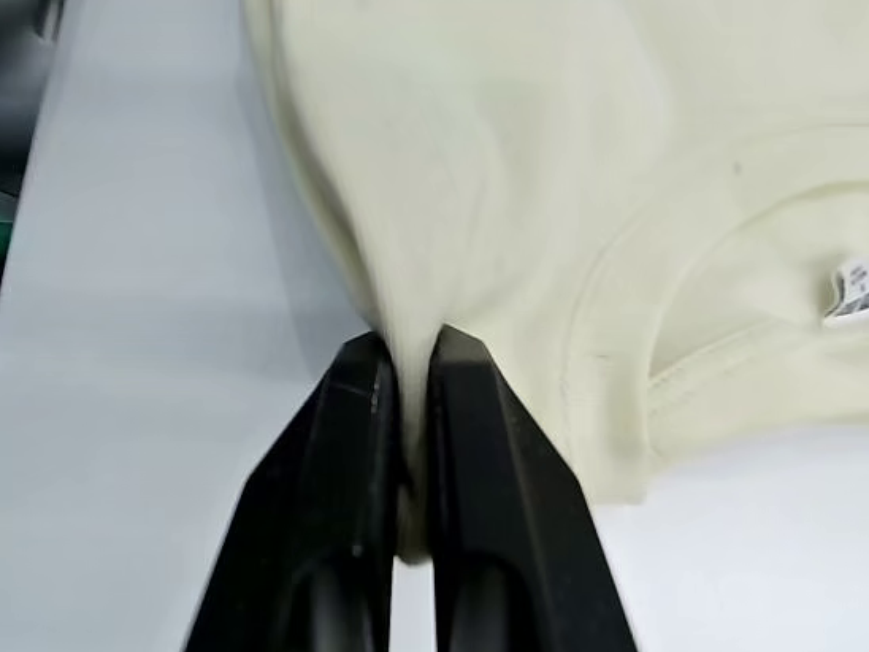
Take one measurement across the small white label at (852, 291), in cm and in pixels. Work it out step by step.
Actual size: about 1.6 cm
Edge pixels: (852, 259), (852, 322)
Apparent size = 322 - 259 = 63 px
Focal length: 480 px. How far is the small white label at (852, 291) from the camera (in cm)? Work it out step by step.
Distance from the camera = focal length * actual size / apparent size = 480 * 1.6 / 63 = 12.2 cm
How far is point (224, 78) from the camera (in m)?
0.123
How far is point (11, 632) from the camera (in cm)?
11.2
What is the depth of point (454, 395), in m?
0.069
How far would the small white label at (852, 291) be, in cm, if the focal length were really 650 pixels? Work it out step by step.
Distance from the camera = focal length * actual size / apparent size = 650 * 1.6 / 63 = 16.5 cm
